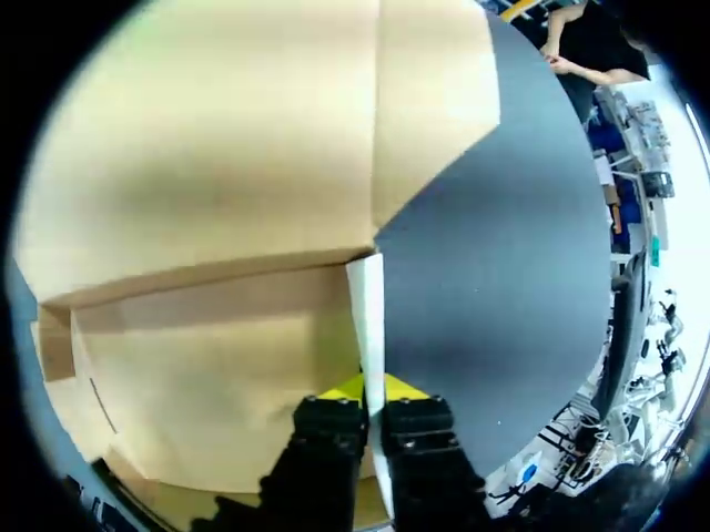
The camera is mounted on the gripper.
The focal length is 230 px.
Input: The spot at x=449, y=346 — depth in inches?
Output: approx. 4.8 in
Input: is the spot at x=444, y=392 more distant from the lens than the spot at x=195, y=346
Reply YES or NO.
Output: YES
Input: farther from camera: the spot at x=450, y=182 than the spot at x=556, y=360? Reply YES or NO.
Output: NO
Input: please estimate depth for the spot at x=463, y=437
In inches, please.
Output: approx. 5.4 in
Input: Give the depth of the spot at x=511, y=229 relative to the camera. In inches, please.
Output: approx. 5.2 in
